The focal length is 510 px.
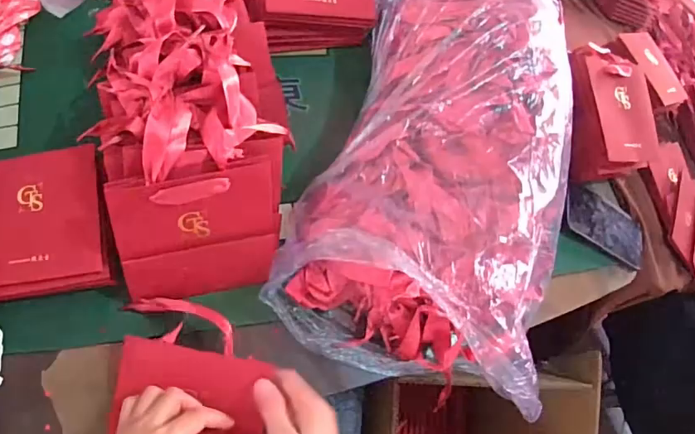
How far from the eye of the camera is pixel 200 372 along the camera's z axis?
0.425 metres

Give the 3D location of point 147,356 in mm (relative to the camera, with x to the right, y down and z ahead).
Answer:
(-175, 124, 417)

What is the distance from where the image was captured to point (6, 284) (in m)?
0.391

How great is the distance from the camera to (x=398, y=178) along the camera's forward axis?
19.60 inches

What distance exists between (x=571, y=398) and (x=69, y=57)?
0.836 meters

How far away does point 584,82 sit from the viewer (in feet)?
2.043

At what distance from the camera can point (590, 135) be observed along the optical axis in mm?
632

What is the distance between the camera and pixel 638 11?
0.935 meters

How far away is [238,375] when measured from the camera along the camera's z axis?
1.427 ft

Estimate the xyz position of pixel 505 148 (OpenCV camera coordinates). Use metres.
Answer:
(0.170, -0.074, 0.522)

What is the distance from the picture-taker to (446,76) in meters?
0.532

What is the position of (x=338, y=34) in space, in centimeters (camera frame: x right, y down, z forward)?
(-0.3, -23.0, 62.1)

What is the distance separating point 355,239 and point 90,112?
0.334 meters

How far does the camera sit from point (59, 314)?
417 millimetres
